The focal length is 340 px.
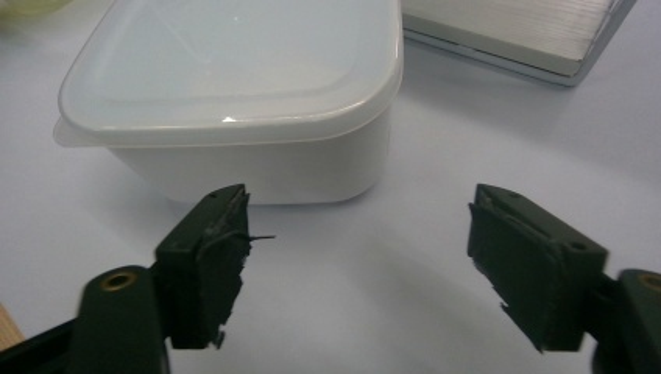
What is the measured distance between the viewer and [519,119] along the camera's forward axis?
0.17 meters

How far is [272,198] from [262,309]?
4.7cm

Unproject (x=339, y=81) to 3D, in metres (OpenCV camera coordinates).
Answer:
(0.003, -0.034, 0.111)

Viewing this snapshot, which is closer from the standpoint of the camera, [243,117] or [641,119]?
[243,117]

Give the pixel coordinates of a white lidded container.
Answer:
[234,77]

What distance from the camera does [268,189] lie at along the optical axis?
0.14 m

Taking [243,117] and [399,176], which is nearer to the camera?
[243,117]

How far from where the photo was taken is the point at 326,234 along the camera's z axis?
0.15 m

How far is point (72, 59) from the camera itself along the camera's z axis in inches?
9.70

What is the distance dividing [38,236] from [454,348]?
0.20m

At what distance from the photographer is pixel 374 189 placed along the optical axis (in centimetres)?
16.1

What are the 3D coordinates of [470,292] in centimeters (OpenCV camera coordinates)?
(5.5, 4.1, 13.2)

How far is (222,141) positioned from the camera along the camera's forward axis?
0.11m

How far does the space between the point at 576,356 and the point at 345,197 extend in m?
0.10

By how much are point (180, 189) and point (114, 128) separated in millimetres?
38

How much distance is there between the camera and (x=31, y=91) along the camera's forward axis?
234 mm

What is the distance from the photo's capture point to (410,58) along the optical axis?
7.93 inches

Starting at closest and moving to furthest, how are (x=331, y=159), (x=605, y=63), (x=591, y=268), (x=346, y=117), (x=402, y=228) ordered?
(x=591, y=268) → (x=346, y=117) → (x=331, y=159) → (x=402, y=228) → (x=605, y=63)
